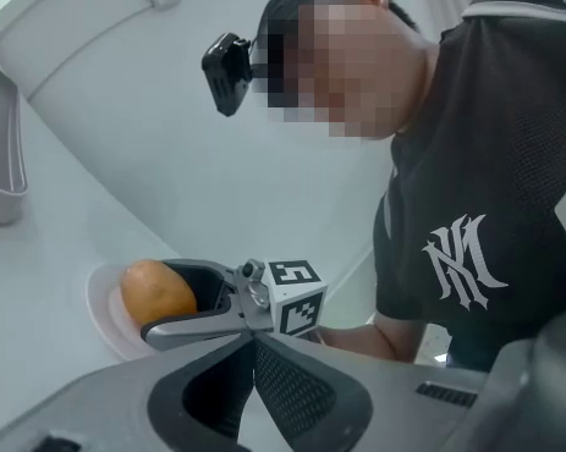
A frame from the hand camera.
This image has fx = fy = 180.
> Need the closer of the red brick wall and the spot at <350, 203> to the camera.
I can't answer that: there isn't a red brick wall in the photo.
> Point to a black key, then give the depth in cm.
I can't answer that: there isn't a black key in the photo.
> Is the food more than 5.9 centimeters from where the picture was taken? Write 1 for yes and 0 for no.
1
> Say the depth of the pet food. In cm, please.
I can't see the pet food here.
